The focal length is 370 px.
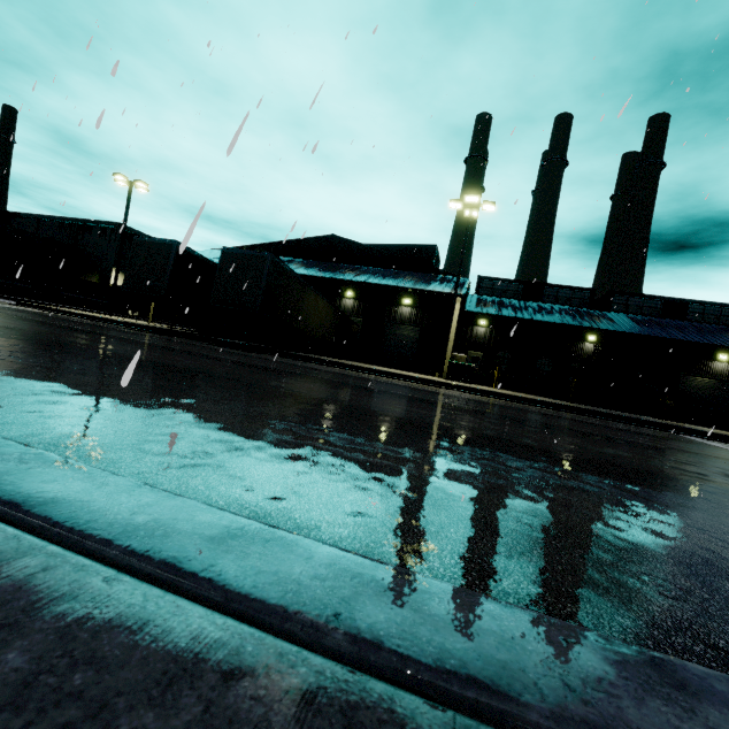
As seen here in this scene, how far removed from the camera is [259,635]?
0.68 m

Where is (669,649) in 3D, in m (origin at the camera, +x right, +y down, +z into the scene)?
(1.05, 0.98, 1.26)

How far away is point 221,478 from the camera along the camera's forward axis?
202cm

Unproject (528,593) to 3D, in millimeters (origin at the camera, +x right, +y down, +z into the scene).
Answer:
(644, 901, 1438)

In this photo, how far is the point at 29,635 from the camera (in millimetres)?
595

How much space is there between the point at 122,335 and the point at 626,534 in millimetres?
14628

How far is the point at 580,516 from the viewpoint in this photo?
2.45 metres

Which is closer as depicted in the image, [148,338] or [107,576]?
[107,576]

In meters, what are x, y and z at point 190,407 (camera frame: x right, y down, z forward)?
(-1.70, 0.42, 3.60)

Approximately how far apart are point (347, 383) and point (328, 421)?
549 centimetres

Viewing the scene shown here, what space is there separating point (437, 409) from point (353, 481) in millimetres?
5127

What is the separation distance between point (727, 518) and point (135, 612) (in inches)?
170

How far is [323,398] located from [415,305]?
83.1 ft

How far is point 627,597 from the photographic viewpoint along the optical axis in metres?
1.54

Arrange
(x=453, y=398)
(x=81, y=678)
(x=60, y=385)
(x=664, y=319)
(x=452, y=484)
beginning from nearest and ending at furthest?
1. (x=81, y=678)
2. (x=452, y=484)
3. (x=60, y=385)
4. (x=453, y=398)
5. (x=664, y=319)

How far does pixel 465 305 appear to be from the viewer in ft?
95.2

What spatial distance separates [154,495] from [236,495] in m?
0.81

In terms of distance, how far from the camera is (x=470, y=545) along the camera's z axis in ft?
5.77

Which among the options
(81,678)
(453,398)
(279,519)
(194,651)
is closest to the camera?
(81,678)

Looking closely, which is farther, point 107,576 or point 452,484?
point 452,484

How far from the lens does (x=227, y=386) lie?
534 centimetres

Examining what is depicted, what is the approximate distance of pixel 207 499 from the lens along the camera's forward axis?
175 centimetres

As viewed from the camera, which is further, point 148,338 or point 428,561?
point 148,338
